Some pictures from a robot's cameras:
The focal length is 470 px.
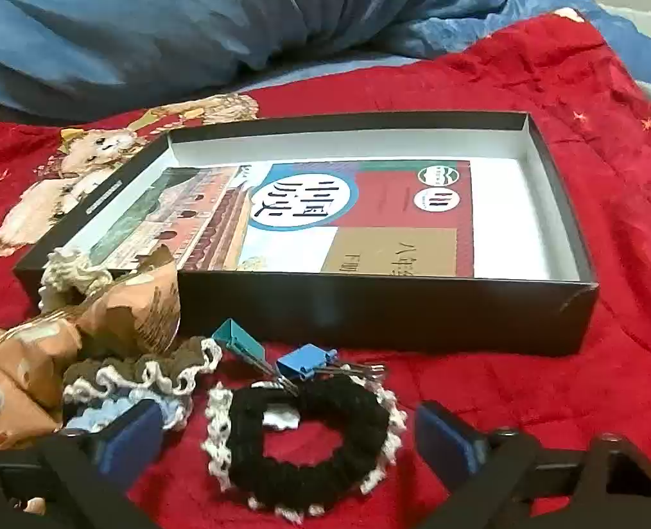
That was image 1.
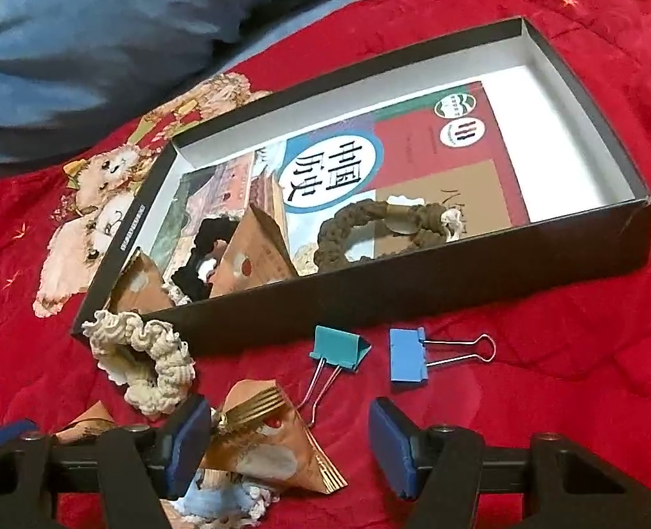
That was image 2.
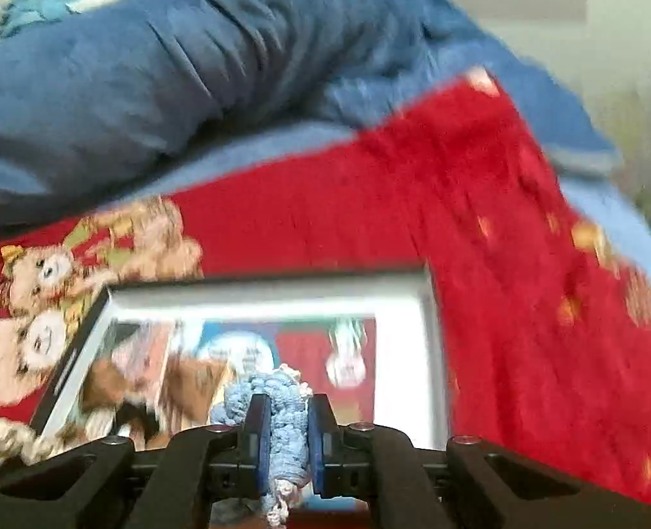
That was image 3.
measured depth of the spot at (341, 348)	39 centimeters
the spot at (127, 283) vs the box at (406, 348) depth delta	7 centimeters
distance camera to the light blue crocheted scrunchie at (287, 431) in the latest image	13 centimeters
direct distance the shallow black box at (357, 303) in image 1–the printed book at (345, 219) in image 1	11 centimeters
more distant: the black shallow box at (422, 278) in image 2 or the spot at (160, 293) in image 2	the spot at (160, 293) in image 2
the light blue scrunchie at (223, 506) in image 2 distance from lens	18 centimeters
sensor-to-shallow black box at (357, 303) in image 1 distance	20 centimeters
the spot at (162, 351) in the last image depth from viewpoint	41 centimeters
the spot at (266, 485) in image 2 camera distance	18 centimeters
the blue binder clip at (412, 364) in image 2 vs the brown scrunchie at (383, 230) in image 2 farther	the brown scrunchie
